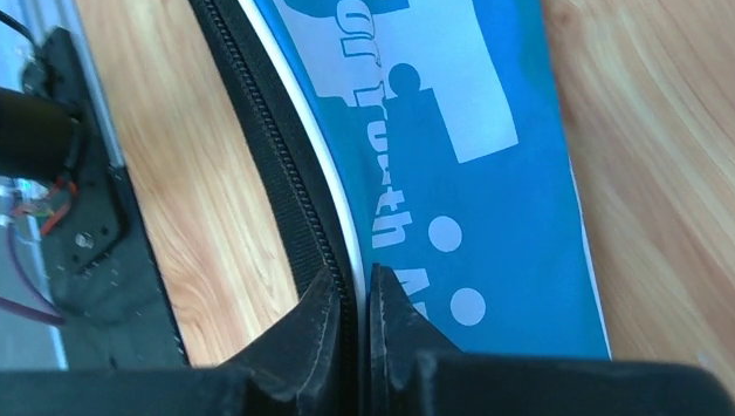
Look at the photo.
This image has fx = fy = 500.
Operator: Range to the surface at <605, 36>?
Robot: 8.2 in
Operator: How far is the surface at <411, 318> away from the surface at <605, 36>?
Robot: 6.5 in
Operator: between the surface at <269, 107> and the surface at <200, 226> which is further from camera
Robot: The surface at <200, 226>
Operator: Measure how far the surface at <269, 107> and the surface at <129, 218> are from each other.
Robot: 10.4 in
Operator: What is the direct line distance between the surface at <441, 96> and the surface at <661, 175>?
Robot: 3.6 in
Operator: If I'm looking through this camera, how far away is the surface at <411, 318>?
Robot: 4.0 in
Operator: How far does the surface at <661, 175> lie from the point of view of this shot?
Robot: 7.6 in
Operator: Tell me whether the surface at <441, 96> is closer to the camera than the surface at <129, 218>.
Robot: Yes
